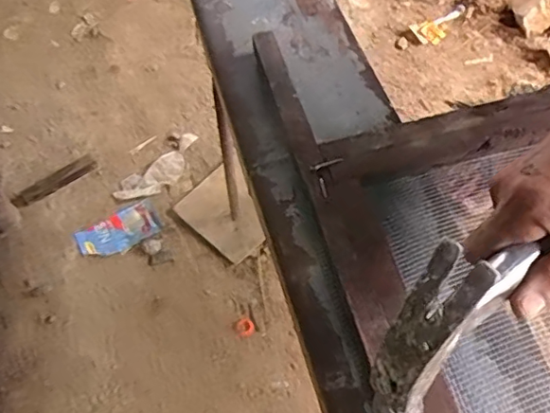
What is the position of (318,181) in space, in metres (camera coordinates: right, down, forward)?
(0.035, -0.020, 0.449)

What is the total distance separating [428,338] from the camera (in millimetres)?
268

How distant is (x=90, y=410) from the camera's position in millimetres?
774

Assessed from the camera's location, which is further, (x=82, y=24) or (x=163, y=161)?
(x=82, y=24)

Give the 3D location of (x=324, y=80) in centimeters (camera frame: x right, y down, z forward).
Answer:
(4.8, -12.4, 55.0)

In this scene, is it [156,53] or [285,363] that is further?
[156,53]

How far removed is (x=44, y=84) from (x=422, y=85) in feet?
2.493

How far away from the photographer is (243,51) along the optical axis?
22.41 inches

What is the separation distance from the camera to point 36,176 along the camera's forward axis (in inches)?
39.86

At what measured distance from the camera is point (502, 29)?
113.6 centimetres

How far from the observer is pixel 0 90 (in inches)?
45.37

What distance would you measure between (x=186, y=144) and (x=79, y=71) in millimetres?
312

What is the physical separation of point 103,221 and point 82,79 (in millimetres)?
357

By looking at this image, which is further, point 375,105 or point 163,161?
point 163,161

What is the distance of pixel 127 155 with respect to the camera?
1.032 metres

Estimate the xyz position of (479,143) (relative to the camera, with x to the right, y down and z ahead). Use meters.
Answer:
(0.170, -0.052, 0.466)

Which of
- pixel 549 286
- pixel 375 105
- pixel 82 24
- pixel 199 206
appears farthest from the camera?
pixel 82 24

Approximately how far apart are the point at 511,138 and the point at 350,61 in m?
0.177

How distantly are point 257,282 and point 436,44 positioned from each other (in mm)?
638

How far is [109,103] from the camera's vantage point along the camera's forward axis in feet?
3.601

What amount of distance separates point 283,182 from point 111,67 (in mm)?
787

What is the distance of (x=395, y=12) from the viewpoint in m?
1.216

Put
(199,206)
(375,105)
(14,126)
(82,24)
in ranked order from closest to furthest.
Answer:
(375,105), (199,206), (14,126), (82,24)
